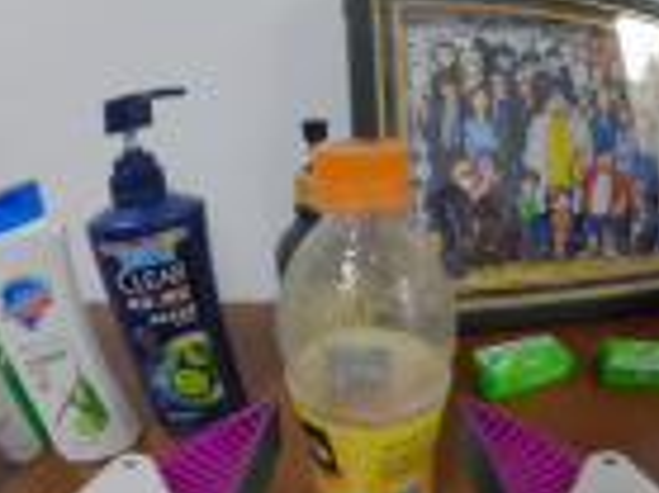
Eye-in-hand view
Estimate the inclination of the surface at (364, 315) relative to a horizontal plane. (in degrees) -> around 66°
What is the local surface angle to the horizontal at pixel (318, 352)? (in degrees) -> around 76°
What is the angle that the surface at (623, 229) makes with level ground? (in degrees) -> around 81°
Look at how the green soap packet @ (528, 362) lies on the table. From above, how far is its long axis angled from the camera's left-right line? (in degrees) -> around 6°
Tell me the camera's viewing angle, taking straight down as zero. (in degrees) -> around 69°
